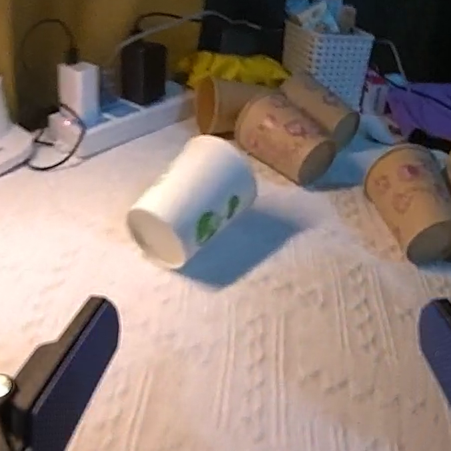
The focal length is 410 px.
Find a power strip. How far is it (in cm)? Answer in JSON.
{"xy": [129, 115], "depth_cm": 43.2}
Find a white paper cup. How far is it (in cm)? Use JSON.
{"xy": [195, 200], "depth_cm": 27.3}
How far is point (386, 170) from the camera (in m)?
0.34
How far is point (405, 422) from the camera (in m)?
0.20
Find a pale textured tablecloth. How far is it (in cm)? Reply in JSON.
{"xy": [268, 429], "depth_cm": 19.4}
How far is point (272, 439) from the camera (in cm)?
18.9
